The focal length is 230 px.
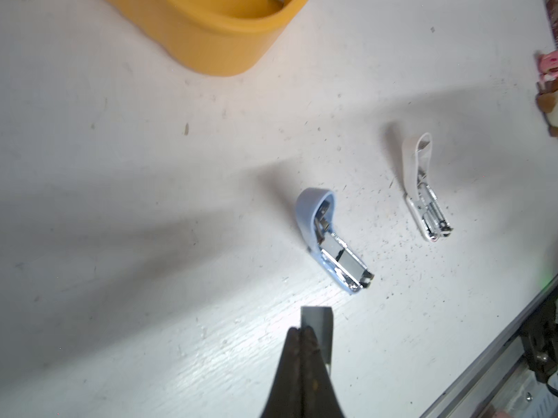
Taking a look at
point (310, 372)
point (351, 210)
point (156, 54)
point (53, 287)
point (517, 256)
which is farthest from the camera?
point (517, 256)

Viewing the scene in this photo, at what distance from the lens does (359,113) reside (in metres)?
0.22

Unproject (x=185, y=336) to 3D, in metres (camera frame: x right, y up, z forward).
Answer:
(-0.059, -0.076, 0.158)

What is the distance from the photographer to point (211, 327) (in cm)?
16.3

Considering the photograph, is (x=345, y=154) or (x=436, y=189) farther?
(x=436, y=189)

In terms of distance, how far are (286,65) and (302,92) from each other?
2.5cm

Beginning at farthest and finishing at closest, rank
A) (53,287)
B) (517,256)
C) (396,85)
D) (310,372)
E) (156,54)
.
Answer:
(517,256) → (396,85) → (156,54) → (53,287) → (310,372)

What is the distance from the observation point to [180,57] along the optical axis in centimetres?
15.9

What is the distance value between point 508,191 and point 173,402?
0.43 metres

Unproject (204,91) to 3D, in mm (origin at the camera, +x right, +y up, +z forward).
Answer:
(-53, 79, 174)

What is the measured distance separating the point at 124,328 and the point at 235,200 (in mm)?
97

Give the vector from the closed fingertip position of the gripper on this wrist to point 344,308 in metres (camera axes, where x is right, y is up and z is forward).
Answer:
(0.048, -0.030, 0.103)

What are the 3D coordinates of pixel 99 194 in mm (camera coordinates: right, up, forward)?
(-105, 8, 149)

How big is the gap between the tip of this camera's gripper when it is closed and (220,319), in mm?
87

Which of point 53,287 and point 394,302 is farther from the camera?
point 394,302

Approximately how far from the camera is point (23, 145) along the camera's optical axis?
0.459 ft

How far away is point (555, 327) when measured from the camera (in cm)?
29.1

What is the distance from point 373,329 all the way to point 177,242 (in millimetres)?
177

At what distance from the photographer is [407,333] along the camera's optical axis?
21.9 cm

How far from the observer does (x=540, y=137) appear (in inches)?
13.55

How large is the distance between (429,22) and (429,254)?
0.26 m

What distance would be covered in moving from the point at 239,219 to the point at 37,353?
122 millimetres

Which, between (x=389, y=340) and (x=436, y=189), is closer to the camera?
(x=389, y=340)

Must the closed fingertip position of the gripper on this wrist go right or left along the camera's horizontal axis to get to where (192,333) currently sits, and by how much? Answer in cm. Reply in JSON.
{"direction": "left", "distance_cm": 6.2}

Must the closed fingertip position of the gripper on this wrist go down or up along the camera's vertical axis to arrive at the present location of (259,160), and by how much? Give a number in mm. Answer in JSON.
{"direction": "up", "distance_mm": 84}

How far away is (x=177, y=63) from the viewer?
0.17 metres

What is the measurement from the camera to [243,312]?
17.0 centimetres
